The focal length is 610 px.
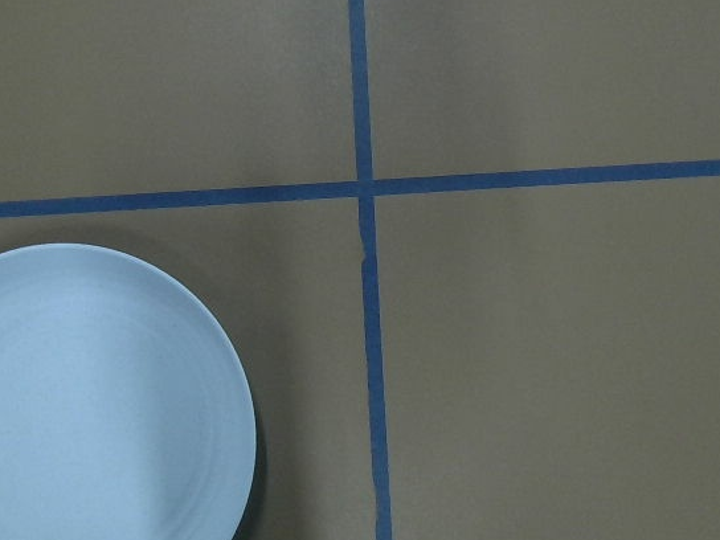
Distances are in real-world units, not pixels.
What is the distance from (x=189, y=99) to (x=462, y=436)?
273 millimetres

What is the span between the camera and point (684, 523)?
37.2 cm

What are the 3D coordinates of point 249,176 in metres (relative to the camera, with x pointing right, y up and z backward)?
(-0.070, 0.059, -0.388)

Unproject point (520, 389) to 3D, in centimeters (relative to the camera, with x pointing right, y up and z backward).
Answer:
(9.9, -7.4, -37.8)

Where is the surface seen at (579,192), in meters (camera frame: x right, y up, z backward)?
(0.137, 0.049, -0.384)

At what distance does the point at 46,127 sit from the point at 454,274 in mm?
277

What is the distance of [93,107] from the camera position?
15.44 inches

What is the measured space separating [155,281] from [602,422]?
0.28 m

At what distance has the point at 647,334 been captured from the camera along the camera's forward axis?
0.38 m

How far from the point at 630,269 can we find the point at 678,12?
6.64 inches

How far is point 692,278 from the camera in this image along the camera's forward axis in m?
0.38

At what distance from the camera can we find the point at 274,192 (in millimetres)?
387

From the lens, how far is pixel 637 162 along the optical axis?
38.4 cm

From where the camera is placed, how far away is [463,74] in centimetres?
38.9

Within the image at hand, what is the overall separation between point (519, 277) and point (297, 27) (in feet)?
0.70

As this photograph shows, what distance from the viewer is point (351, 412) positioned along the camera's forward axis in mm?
380

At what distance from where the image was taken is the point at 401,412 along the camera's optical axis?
379 mm

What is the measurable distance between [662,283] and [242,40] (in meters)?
0.31
